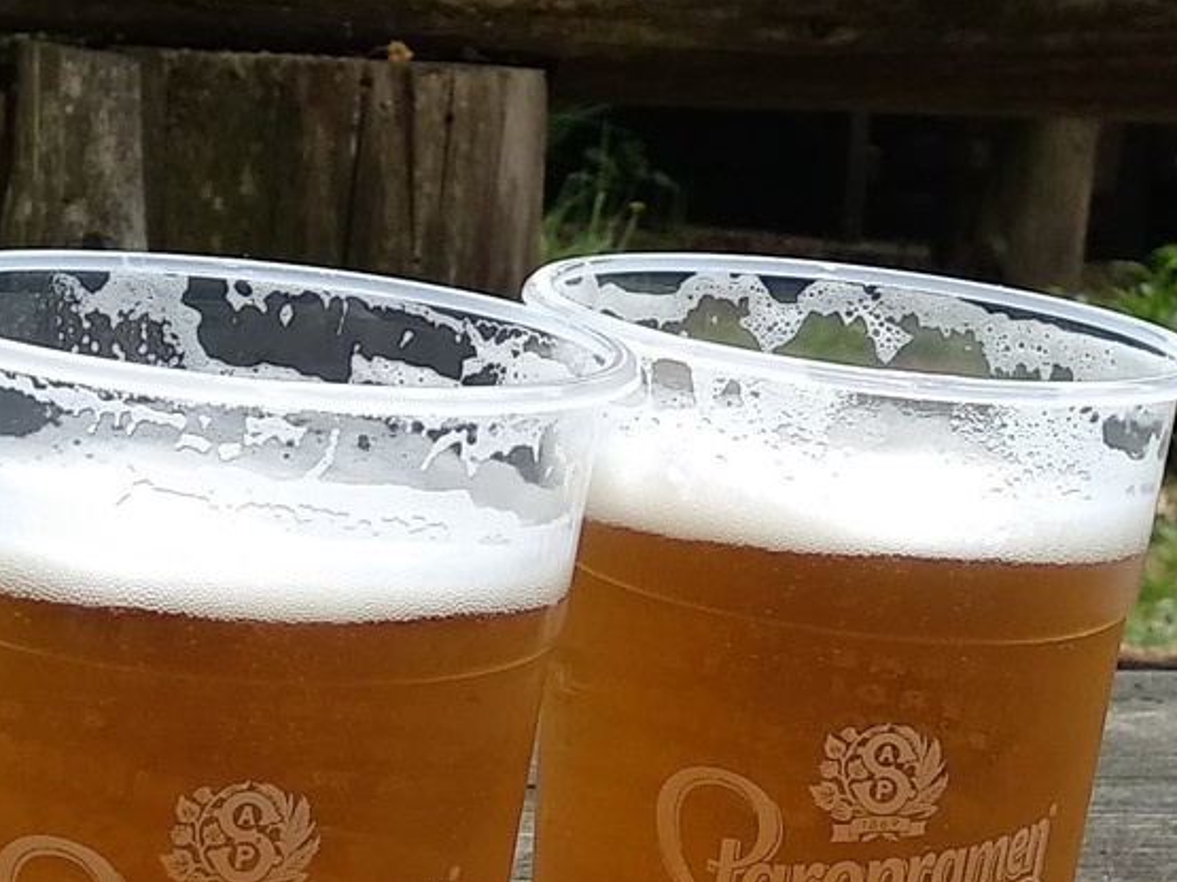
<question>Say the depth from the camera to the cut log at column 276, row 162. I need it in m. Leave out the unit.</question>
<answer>1.999</answer>
